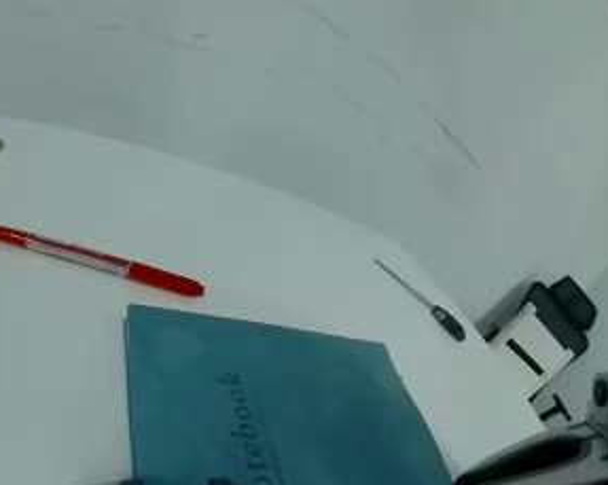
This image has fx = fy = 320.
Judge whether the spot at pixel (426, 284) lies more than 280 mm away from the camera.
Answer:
yes
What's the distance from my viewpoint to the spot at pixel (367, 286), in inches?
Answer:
About 16.8 in from the camera.
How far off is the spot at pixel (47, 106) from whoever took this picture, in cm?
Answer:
The spot at pixel (47, 106) sits about 44.5 cm away.
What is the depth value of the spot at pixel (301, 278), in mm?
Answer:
Its depth is about 327 mm.
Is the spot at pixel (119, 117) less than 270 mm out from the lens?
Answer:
no
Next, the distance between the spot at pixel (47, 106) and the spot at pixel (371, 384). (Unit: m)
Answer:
Best guess: 0.638 m.
